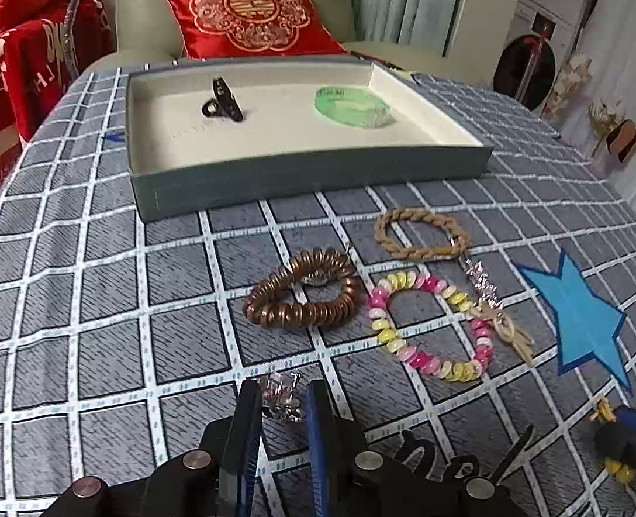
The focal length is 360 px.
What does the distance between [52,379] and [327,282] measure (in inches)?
5.77

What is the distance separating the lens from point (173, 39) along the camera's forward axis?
2.713 feet

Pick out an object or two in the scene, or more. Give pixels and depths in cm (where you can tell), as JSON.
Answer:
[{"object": "sparkly pin", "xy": [483, 279], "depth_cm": 20.7}, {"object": "brown bracelet", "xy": [305, 299]}, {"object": "wooden charm", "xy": [511, 332], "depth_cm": 17.9}, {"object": "pink-and-yellow bead bracelet", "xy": [427, 324]}, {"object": "green bangle", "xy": [349, 104]}, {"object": "checked cloth", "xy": [75, 307], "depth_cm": 15.4}]

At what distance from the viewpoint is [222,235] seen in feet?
0.664

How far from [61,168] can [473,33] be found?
1278 millimetres

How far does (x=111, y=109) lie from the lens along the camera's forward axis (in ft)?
1.021

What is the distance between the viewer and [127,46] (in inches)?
32.38

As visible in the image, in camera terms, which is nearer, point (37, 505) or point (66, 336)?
point (37, 505)

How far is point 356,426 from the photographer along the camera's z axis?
92 millimetres

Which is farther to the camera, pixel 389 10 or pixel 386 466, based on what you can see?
pixel 389 10

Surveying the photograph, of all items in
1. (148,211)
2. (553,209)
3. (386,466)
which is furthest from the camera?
(553,209)

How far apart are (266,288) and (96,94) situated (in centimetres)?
36.0

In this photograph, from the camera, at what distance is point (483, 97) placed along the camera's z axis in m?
0.533

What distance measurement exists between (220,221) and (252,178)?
0.032 m

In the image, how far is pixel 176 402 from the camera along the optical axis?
133 millimetres

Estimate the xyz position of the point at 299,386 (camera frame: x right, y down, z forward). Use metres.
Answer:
(-0.007, 0.052, 0.141)

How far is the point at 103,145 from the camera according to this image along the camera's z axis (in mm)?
259

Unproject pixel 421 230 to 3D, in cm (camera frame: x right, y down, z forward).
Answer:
(7.0, -2.0, 23.7)
